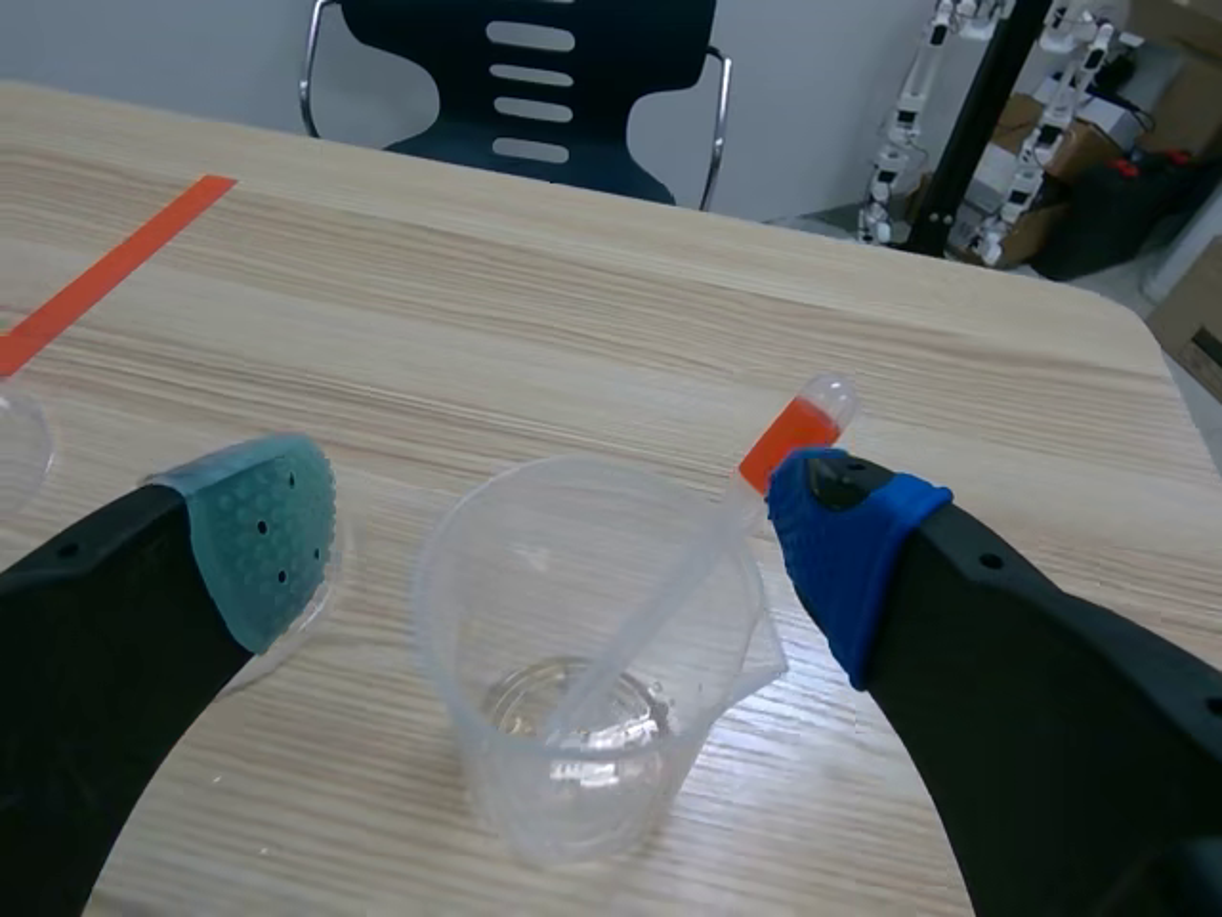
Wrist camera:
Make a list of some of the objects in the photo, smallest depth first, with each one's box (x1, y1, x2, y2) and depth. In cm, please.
- plastic dropper: [542, 374, 859, 743]; 15.3 cm
- orange tape strip: [739, 397, 840, 495]; 15.5 cm
- clear plastic cup: [216, 514, 353, 701]; 25.1 cm
- clear plastic cup: [0, 382, 53, 518]; 28.8 cm
- orange tape strip: [0, 176, 237, 378]; 32.5 cm
- black chair: [300, 0, 731, 210]; 99.8 cm
- cardboard box: [993, 94, 1123, 183]; 157.7 cm

